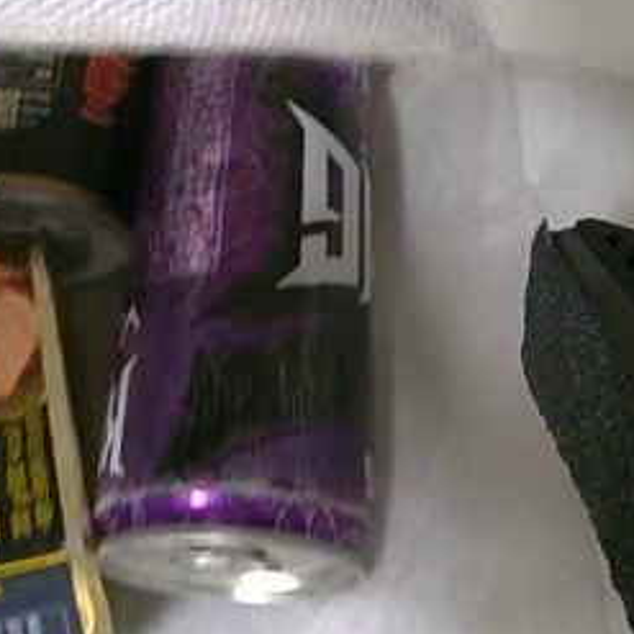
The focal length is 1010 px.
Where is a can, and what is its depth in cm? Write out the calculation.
Pixel: (237, 414)
Edges: (121, 329), (368, 329)
Size in the image = 368 - 121 = 247 px
Actual size ~ 5.3 cm
Distance = focal length * actual size / size in the image = 1010 * 5.3 / 247 = 21.7 cm
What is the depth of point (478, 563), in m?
0.236
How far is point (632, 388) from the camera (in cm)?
8.5
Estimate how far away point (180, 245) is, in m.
0.220
